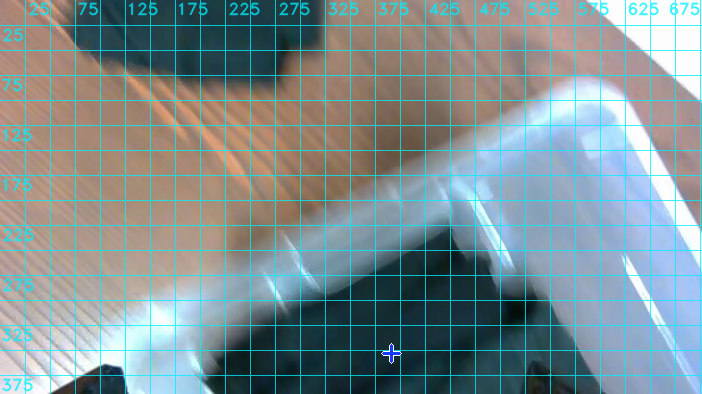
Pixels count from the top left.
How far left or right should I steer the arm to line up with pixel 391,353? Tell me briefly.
Probably 5.1 centimeters to the right.
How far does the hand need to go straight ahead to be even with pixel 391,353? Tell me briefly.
Roughly 14.9 centimeters.
